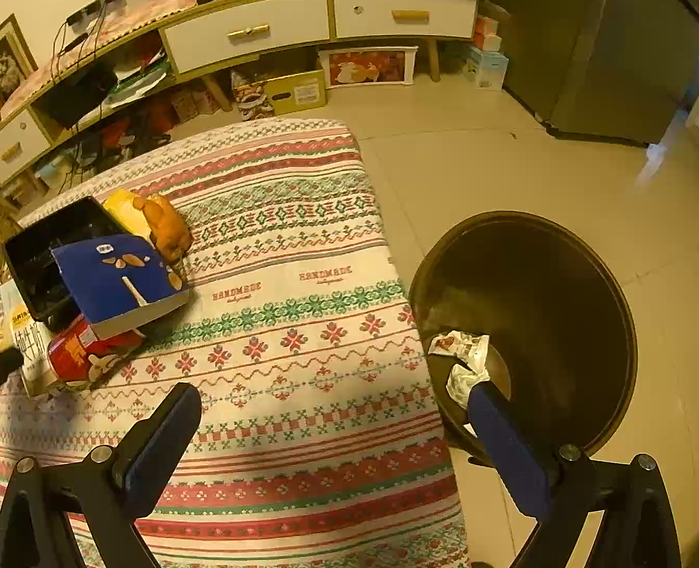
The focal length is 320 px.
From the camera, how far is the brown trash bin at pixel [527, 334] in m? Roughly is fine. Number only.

0.42

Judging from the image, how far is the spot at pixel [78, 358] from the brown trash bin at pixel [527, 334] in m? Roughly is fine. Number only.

0.53

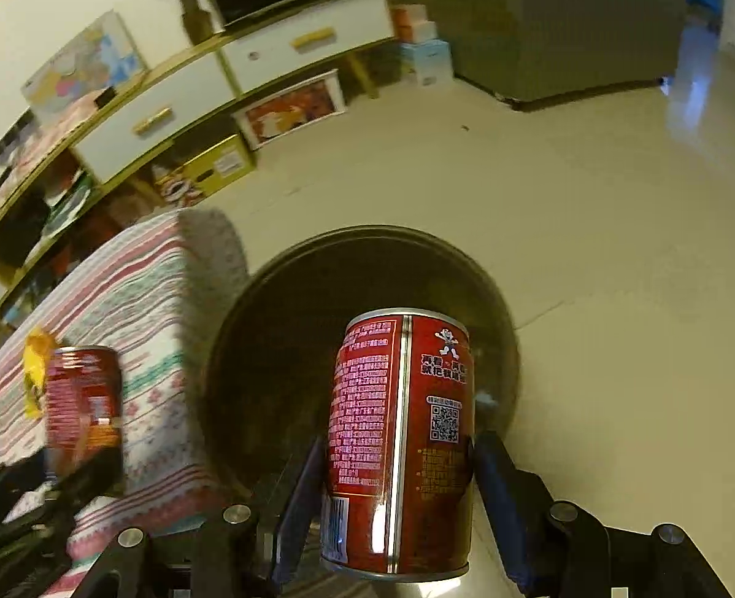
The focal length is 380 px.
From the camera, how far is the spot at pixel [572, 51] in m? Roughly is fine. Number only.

0.77

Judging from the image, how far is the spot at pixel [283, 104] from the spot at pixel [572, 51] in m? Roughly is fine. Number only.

0.84

